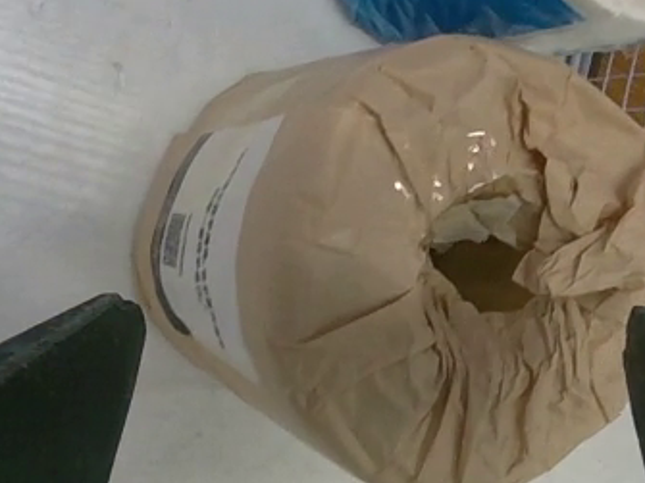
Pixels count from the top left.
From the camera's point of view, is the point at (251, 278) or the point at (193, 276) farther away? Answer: the point at (193, 276)
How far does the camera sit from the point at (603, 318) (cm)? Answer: 19 cm
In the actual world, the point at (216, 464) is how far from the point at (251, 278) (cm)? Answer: 13 cm
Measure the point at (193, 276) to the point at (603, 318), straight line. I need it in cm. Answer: 10 cm
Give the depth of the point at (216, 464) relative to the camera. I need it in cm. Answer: 28 cm
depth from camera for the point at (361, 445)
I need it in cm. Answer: 17 cm
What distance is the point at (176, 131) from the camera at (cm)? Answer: 27 cm
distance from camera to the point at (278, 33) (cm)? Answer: 28 cm
